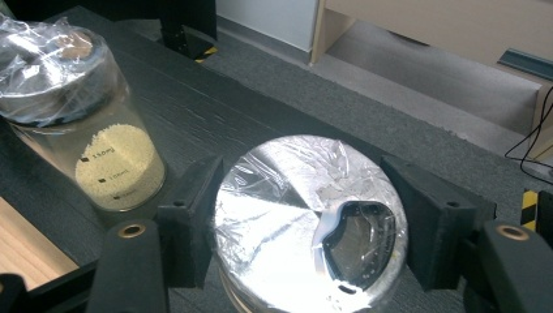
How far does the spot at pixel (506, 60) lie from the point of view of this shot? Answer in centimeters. about 118.1 cm
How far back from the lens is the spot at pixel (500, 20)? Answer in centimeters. about 109.8 cm
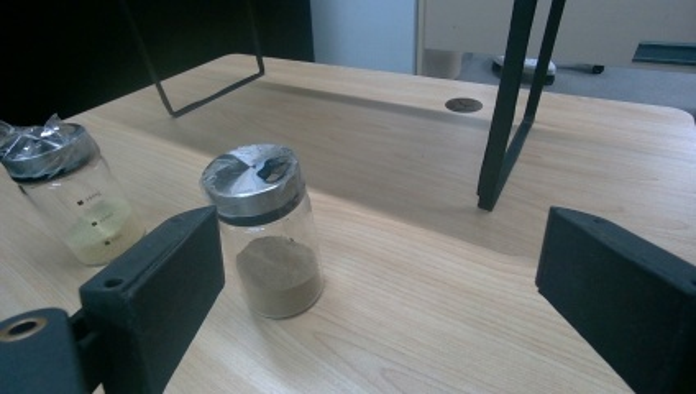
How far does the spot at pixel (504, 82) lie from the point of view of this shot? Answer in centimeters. about 28.9 cm
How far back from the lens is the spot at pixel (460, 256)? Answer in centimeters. about 32.2 cm
